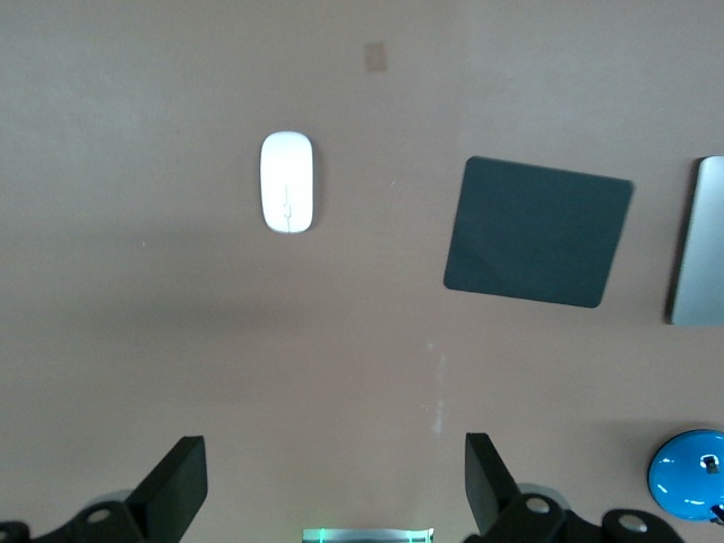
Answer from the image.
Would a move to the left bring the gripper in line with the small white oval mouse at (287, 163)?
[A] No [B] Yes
[B]
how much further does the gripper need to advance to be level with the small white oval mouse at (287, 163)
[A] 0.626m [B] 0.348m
[B]
